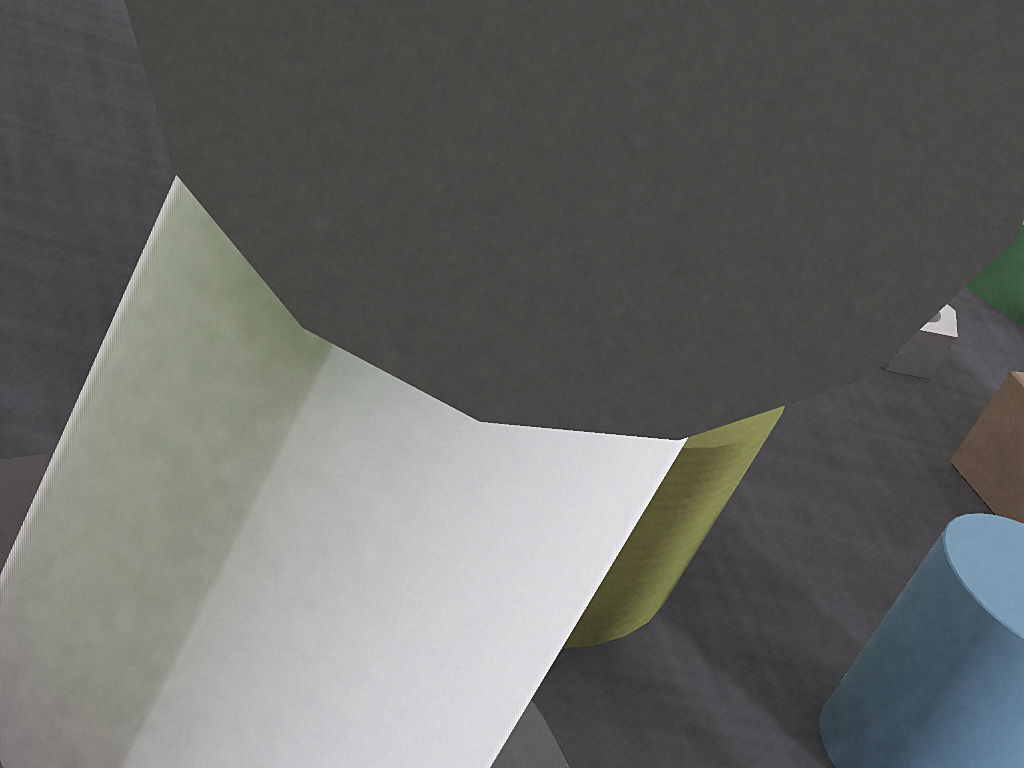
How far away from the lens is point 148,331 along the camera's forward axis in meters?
0.28

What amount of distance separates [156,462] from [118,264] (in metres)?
0.21

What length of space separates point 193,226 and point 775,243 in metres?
0.08

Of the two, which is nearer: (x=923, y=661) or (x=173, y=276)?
(x=173, y=276)

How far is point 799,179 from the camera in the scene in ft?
0.75

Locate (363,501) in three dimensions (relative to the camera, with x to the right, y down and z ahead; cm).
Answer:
(-1.7, 1.3, 27.2)

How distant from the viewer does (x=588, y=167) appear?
0.23m

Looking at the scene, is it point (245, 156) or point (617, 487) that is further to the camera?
point (617, 487)

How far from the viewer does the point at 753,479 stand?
52.9 cm

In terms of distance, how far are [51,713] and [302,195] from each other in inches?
3.59

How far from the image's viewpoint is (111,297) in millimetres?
474

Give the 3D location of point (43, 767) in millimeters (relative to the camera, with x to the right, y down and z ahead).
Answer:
(-58, 47, 303)

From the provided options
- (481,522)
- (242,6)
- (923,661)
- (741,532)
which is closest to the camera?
(242,6)

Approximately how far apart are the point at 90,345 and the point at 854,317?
249mm

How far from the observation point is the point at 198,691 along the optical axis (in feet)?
0.94

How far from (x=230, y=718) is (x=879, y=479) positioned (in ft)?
0.96

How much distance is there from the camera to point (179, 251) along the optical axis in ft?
0.92

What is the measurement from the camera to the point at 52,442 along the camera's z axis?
0.43m

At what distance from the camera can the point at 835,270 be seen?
0.765 ft

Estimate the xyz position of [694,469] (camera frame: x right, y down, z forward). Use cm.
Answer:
(3.2, 1.5, 42.9)

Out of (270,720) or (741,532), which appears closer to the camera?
(270,720)

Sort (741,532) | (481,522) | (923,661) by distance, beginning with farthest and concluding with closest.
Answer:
(741,532) > (923,661) > (481,522)
